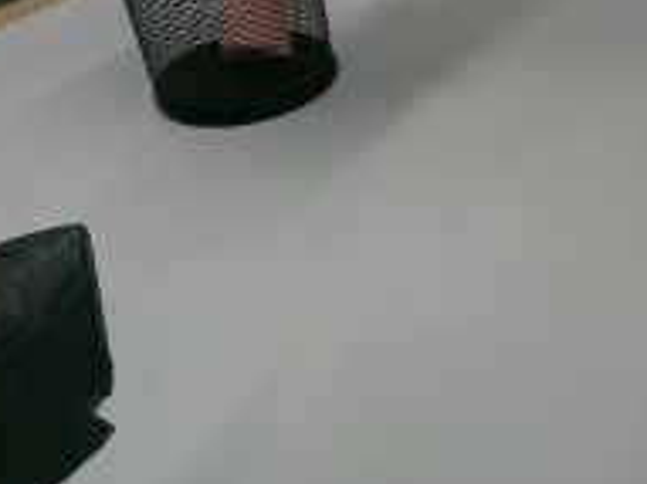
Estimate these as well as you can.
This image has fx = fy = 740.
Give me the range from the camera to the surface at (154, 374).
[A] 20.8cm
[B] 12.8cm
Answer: A
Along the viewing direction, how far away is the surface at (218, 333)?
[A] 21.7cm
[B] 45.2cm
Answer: A
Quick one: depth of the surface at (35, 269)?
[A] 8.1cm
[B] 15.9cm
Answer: A
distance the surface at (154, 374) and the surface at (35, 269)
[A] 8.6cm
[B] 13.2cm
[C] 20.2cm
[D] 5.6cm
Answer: B
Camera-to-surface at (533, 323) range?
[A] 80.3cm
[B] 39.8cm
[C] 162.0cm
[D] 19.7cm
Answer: D
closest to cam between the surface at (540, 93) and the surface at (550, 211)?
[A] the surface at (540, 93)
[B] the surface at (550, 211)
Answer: B
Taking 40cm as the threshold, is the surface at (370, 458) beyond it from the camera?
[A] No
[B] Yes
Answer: A
